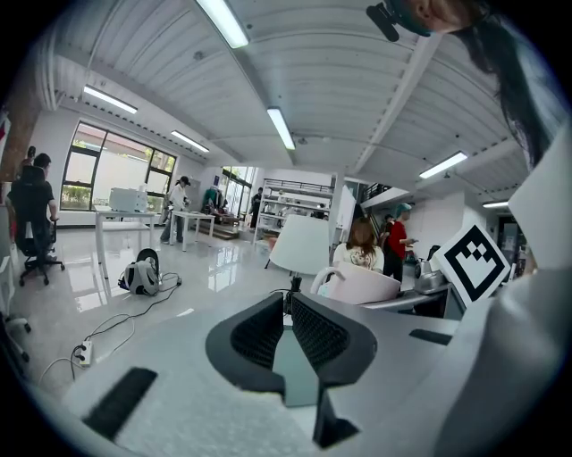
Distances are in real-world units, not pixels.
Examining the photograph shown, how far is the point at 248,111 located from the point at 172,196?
2.342m

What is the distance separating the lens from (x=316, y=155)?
340.7 centimetres

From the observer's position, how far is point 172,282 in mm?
1296

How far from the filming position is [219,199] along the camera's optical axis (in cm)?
490.2

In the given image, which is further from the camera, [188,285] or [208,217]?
[208,217]

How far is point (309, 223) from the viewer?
40.5 centimetres

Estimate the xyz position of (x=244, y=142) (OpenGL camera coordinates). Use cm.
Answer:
(-112.9, 229.7, -321.2)

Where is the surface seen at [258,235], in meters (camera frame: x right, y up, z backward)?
(-0.797, -0.233, -3.848)

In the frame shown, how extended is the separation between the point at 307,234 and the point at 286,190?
3.525 meters

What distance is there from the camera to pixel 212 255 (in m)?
2.503

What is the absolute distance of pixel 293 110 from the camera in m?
1.889

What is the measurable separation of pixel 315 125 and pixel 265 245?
292.1 centimetres

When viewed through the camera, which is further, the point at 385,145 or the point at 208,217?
the point at 208,217

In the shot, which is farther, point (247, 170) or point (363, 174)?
point (247, 170)

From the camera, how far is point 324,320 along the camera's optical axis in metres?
0.070

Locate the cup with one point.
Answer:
(362, 282)

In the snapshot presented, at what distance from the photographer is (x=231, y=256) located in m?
2.689

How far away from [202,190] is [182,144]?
185.3cm
